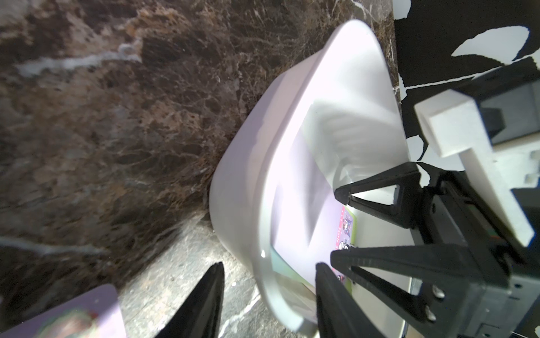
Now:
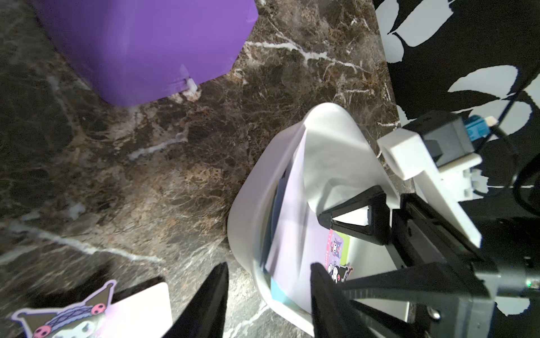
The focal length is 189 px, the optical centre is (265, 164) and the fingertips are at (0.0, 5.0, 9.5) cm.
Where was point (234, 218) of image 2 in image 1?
[220, 187]
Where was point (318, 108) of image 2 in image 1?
[348, 28]
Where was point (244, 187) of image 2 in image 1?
[235, 142]
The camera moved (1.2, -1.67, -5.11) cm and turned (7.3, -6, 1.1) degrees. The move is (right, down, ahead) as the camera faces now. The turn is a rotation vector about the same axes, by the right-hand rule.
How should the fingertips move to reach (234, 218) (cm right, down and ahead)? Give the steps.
Match in image 1: (220, 187)
Lens distortion: small
Without the rotation = (220, 187) rotated by (-7.3, 6, -1.1) degrees = (240, 212)
Parallax in x = 240 − 234 = 6 px, too small to triangulate
Estimated depth ≈ 15.3 cm
Right of the camera ≈ -2.5 cm
Down from the camera ≈ 4.1 cm
From the fingertips = (right, down, depth) − fingertips = (-2.5, 4.1, 15.3) − (0.0, 5.0, 9.5) = (-2.5, -0.9, 5.8) cm
Is that point where the fingertips would close? no
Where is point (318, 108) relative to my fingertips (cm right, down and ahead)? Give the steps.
Match in image 1: (348, 28)
Lens distortion: small
Without the rotation = (348, 28) rotated by (-7.3, 6, -1.1) degrees = (363, 54)
Parallax in y = 54 − 108 = -54 px
Pixels from centre = 54 − 164 = -110 px
Depth = (focal length × move down − pixels from centre × move ahead) ÷ parallax = (189 × (-1.67) − (-110) × (-5.11)) ÷ (-54) = (-315.63 − 562.1) ÷ (-54) = -877.73 ÷ (-54) = 16.3 cm
Right of the camera ≈ 4.6 cm
Down from the camera ≈ -4.5 cm
From the fingertips = (right, down, depth) − fingertips = (4.6, -4.5, 16.3) − (0.0, 5.0, 9.5) = (4.6, -9.5, 6.8) cm
Is that point where the fingertips would close? no
